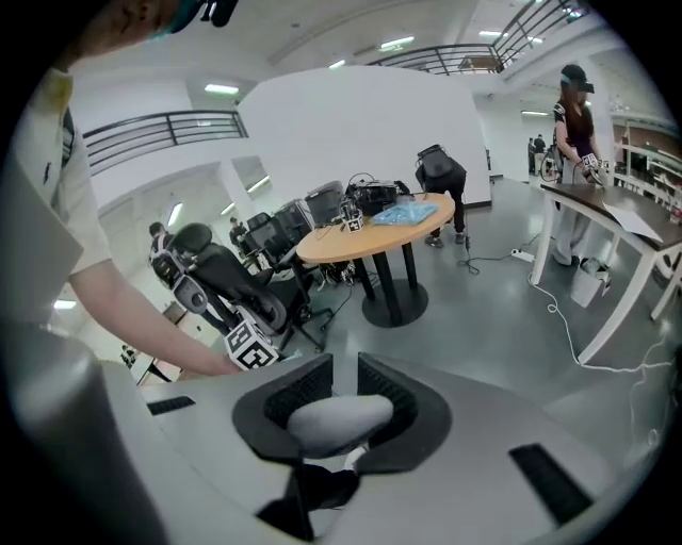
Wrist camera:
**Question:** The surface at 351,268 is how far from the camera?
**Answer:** 1.86 m

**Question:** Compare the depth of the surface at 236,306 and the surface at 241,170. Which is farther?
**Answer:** The surface at 241,170

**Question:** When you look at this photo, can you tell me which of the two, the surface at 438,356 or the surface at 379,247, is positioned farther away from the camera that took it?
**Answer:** The surface at 438,356

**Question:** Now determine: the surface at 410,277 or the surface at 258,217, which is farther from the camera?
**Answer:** The surface at 258,217

